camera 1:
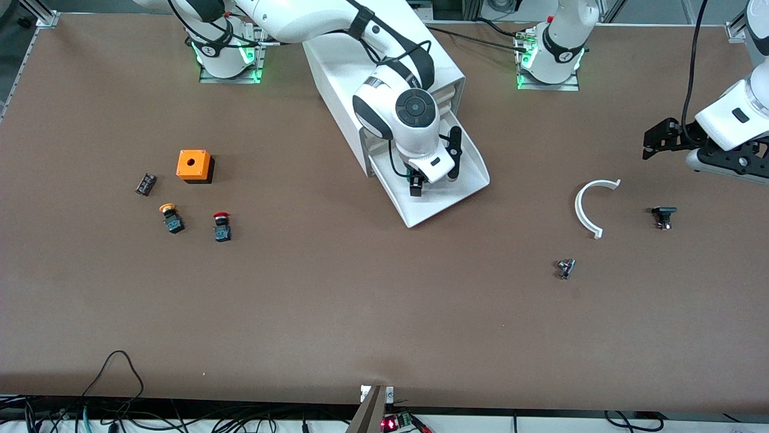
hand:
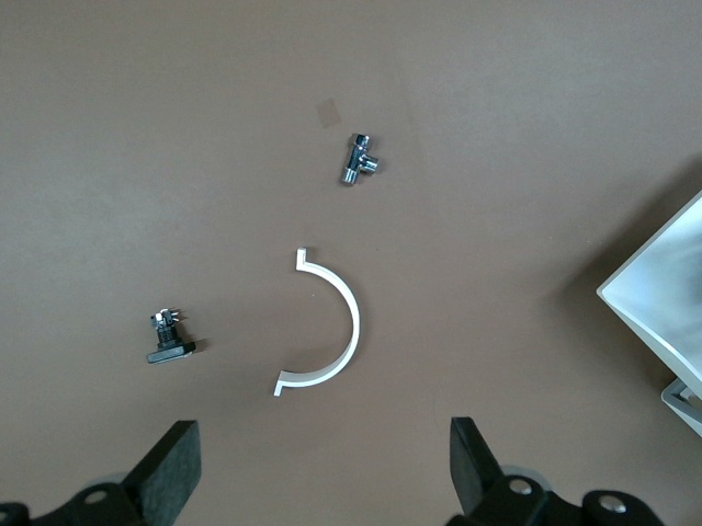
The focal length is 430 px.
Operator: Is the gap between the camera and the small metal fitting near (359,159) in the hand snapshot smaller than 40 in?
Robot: Yes
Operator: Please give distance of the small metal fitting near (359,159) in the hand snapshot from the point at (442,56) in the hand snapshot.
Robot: Roughly 6.1 in
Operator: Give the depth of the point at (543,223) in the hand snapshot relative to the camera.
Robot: Roughly 20.7 in
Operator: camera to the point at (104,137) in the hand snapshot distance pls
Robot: Roughly 20.3 in
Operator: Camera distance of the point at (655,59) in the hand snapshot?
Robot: Roughly 19.3 in
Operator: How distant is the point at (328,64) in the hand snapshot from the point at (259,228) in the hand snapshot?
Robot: Roughly 8.4 in
